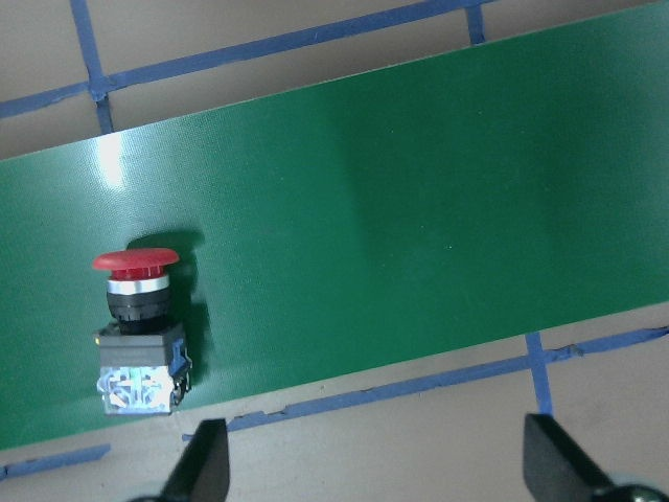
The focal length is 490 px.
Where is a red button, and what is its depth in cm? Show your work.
Location: (131, 264)
Opposite edges: (135, 249), (137, 279)
Size in pixels = sqrt((137 - 135)**2 + (279 - 249)**2) = 30 px
Actual size ~ 1.5 cm
Depth = focal length * actual size / size in pixels = 490 * 1.5 / 30 = 24.5 cm
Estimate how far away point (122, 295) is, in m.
0.23
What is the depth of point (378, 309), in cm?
25.3
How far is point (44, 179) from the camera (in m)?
0.25
